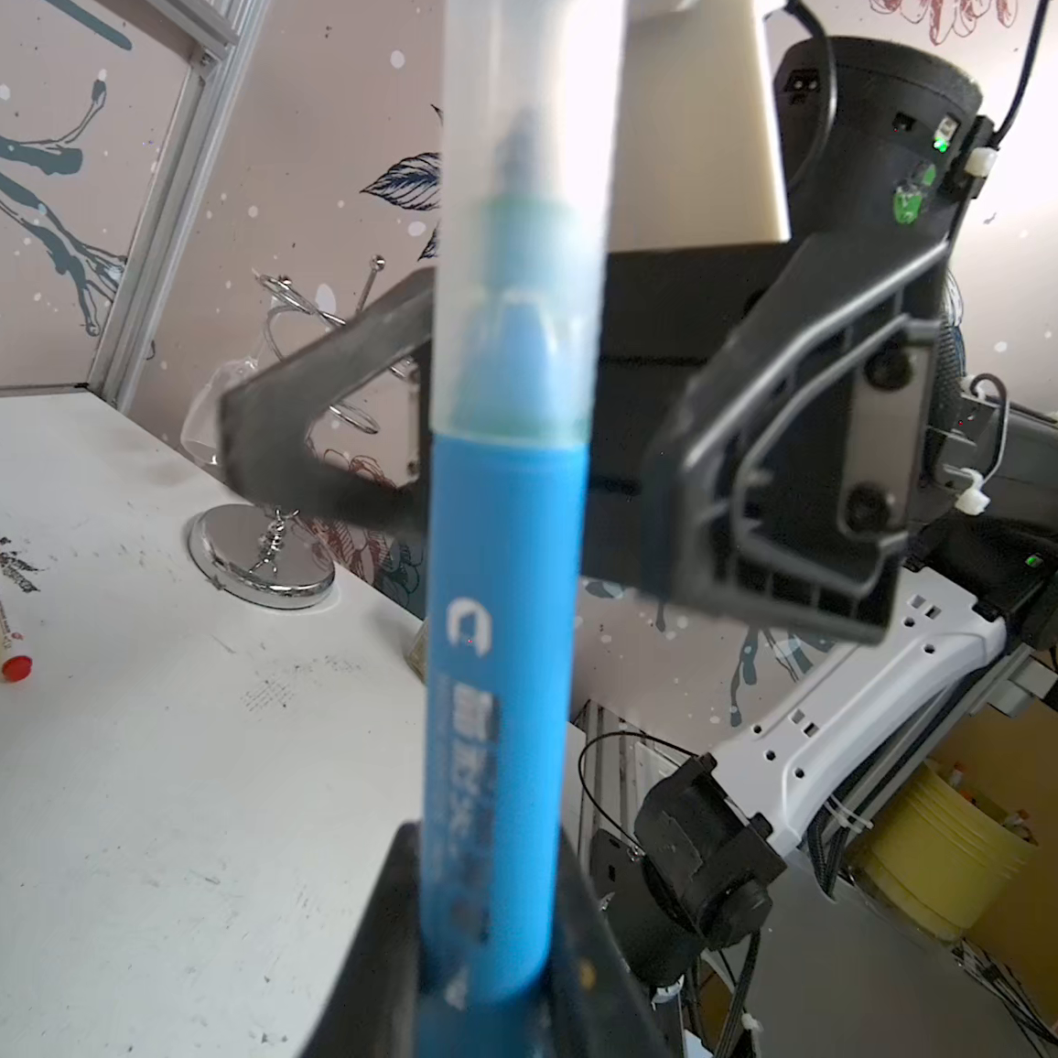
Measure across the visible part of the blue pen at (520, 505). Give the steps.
Real span: about 1.3 cm
Opposite edges: (431, 503), (583, 508)
Apparent span = sqrt((583 - 431)^2 + (508 - 503)^2) = 152 px
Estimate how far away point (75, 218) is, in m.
0.669
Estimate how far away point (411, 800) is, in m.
0.478
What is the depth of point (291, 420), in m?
0.098
